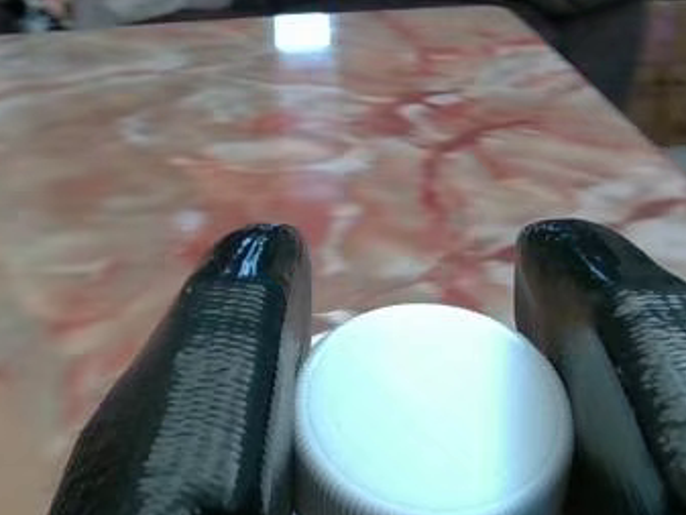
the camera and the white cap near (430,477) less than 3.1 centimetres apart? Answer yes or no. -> no
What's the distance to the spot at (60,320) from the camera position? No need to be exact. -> roughly 36 centimetres
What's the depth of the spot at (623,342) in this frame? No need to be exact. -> roughly 7 centimetres
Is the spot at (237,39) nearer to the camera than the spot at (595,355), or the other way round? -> the spot at (595,355)
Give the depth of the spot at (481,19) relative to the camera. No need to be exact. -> roughly 81 centimetres
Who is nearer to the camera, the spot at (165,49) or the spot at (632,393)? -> the spot at (632,393)
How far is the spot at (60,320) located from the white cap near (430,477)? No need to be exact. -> roughly 32 centimetres
